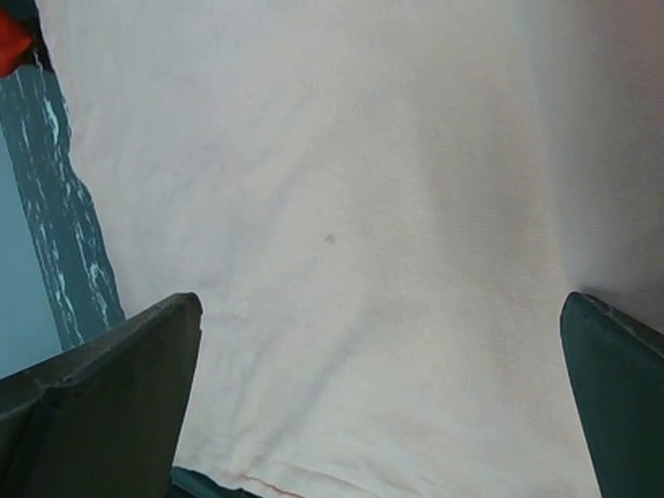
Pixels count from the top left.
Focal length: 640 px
what depth is the spot at (28, 148) at
0.694 m
What's the distance from my viewpoint to the spot at (5, 341)?
0.803 m
Checking: how far is the spot at (338, 382) from my camera right now?
0.287 m
What is the depth value of the spot at (297, 4)?
0.241 m
Which is further off, the spot at (642, 7) or the spot at (340, 409)?
the spot at (340, 409)
Calculate the distance from the spot at (297, 4) to the spot at (28, 148).
0.547 m
Checking: how far is the spot at (367, 172) from my camera right now?
0.232 m
